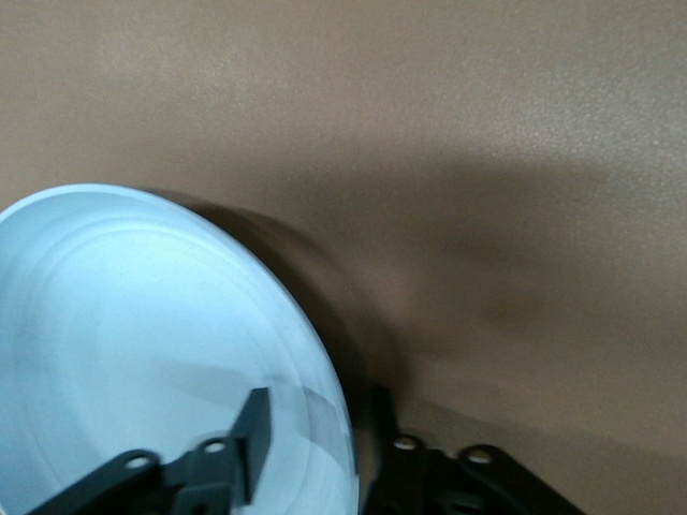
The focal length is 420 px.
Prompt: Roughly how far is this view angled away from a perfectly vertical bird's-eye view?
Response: 24°.

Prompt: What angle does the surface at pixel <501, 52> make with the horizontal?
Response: 0°.

